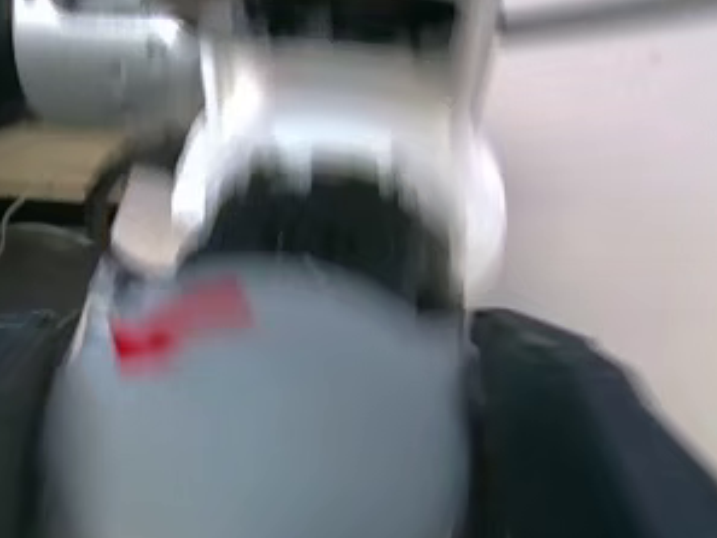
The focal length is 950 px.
Q: which one closer to camera, pixel (703,47) or pixel (609,199)?
A: pixel (609,199)
Q: farther from camera: pixel (406,80) or pixel (570,63)?
A: pixel (570,63)
Q: Can you tell how far pixel (278,13) is from the camera? I need it in mm. No need to be exact. Digits only.
A: 171
Q: i need the depth for pixel (493,404)
I need it in mm. No need to be exact. Digits only.
A: 130
